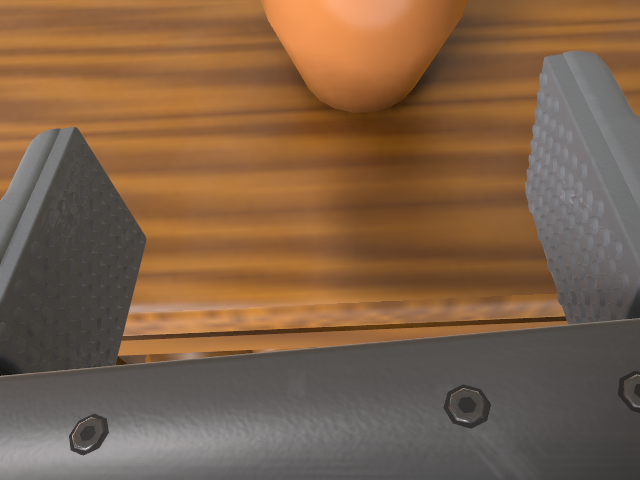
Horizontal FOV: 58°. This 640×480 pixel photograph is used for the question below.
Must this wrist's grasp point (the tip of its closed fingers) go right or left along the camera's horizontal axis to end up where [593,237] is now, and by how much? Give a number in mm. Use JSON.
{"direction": "right", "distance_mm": 46}

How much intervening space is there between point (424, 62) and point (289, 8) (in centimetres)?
5.8

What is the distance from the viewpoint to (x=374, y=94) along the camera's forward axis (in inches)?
9.28

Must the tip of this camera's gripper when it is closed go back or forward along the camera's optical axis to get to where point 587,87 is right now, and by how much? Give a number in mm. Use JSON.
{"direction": "back", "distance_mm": 30}

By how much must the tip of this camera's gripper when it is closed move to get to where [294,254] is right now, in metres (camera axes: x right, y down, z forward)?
(-0.009, 0.023, 0.093)

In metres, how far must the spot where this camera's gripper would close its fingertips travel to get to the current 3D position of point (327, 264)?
0.094

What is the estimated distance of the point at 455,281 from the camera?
215 millimetres

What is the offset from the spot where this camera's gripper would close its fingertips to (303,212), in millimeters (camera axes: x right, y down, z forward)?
(-5, 7, 101)

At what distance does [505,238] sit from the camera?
0.730 feet

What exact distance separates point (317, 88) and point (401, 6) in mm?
62

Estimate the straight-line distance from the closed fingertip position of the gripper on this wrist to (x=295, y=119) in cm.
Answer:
12.9

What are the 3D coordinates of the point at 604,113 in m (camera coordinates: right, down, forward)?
(0.047, -0.021, 0.096)

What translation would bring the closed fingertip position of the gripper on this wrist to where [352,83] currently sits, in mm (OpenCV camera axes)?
(14, -43, 96)

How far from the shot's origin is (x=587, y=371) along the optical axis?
6.2cm

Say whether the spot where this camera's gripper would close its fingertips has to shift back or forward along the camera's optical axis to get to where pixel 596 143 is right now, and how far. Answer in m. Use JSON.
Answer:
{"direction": "back", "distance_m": 0.038}

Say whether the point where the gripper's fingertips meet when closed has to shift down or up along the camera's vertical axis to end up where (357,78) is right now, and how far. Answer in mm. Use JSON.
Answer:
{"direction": "up", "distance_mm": 44}

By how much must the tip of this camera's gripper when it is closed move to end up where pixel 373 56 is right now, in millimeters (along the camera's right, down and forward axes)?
(20, -48, 76)

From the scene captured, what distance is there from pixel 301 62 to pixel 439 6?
57 millimetres

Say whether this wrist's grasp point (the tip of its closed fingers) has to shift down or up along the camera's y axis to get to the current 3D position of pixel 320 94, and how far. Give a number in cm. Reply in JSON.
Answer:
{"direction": "up", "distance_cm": 4.5}

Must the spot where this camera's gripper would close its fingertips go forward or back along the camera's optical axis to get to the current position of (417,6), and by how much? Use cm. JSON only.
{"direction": "forward", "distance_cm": 6.3}
